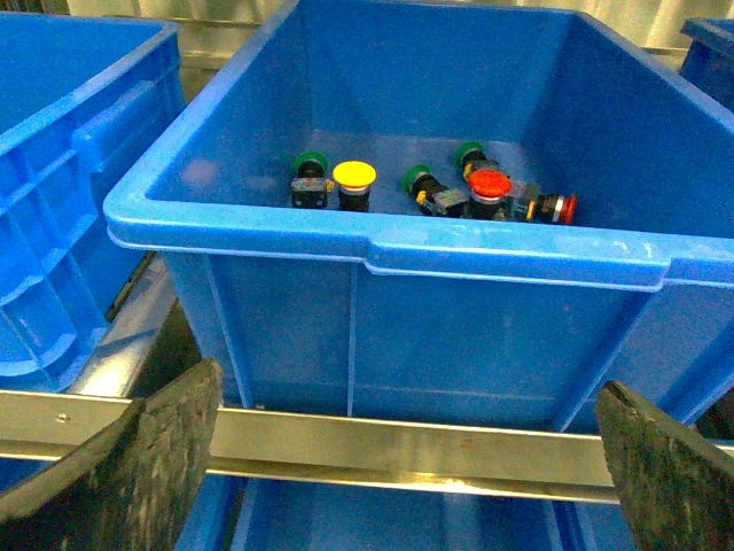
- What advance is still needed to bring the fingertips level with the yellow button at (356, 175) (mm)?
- 354 mm
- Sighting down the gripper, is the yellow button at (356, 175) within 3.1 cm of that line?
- no
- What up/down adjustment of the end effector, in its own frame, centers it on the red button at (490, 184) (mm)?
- down: 70 mm
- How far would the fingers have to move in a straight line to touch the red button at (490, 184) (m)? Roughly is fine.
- 0.37 m
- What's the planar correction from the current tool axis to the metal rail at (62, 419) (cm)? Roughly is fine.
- left: 20 cm, then down: 15 cm
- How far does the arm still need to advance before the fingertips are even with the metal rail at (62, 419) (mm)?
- 123 mm
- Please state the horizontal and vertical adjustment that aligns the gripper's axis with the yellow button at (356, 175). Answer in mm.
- left: 17 mm, then down: 63 mm
